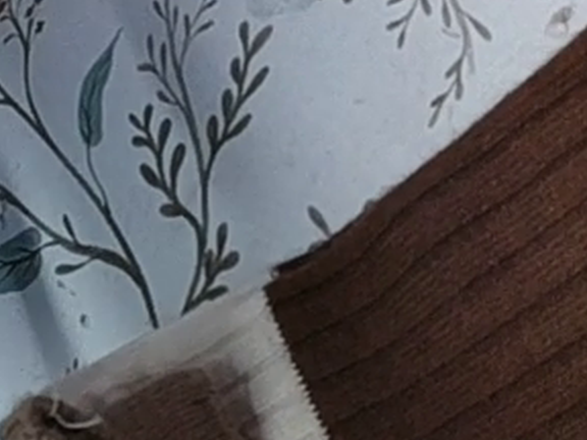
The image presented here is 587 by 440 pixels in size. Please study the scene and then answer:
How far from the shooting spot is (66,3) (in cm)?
17.2

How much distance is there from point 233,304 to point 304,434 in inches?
0.97

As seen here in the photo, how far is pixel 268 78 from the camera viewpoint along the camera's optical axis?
12.5 cm

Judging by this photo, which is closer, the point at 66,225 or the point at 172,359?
the point at 172,359

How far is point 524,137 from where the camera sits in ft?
0.298

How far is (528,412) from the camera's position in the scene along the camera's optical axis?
8.1cm

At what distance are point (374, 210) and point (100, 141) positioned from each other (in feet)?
0.235

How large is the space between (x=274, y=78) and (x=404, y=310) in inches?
2.03

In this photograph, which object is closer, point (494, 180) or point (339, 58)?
point (494, 180)

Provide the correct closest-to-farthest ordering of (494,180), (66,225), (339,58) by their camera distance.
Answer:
1. (494,180)
2. (339,58)
3. (66,225)

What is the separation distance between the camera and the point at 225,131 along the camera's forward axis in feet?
0.416

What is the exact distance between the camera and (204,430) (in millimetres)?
98

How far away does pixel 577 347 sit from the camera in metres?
0.079

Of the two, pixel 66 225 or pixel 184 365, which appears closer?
pixel 184 365

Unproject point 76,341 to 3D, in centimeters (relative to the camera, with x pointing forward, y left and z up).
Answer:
(13.5, 4.4, -2.4)

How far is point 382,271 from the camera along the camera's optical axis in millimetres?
98

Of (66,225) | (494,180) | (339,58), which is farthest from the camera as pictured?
(66,225)

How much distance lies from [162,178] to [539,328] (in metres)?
0.078

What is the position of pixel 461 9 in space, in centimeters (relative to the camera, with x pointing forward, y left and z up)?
(10.7, -2.7, 3.4)

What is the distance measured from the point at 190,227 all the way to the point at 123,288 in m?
0.019

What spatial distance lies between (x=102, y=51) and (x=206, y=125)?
0.043 metres

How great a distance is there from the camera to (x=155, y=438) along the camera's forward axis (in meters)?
0.095

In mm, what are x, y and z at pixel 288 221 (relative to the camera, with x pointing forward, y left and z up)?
(114, 1, 0)
